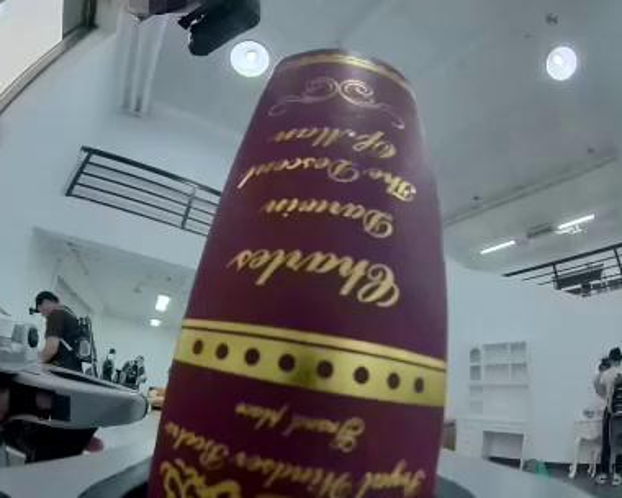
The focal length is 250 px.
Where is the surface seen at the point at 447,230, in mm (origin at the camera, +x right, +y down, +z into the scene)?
(4368, -742, 7792)

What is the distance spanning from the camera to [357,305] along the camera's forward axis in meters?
0.10

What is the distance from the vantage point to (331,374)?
0.09 metres

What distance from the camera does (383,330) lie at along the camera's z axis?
9.8 centimetres

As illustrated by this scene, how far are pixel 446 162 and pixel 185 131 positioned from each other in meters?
5.41

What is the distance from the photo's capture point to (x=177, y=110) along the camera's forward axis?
3847 mm

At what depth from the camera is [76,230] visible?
219.5 cm

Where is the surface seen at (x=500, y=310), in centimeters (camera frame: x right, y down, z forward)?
(319.9, 84.4, 364.2)

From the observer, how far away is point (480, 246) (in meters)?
8.06

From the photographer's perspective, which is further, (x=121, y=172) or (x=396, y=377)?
(x=121, y=172)

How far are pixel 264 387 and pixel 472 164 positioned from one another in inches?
272.13

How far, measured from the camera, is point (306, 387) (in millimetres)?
86

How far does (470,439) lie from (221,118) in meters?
6.46

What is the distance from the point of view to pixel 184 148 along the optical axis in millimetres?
3881

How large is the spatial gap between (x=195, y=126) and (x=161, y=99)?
75.1 cm

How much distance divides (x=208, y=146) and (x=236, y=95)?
39.21 inches

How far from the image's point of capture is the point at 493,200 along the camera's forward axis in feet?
20.75

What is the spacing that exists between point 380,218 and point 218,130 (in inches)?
196.38

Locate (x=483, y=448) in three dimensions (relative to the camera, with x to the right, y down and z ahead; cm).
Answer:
(267.2, 265.5, 252.8)

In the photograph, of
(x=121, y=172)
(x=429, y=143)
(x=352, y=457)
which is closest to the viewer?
(x=352, y=457)

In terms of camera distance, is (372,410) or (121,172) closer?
(372,410)

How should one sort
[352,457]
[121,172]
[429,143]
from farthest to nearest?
[429,143] > [121,172] > [352,457]

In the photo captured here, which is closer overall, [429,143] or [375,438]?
[375,438]
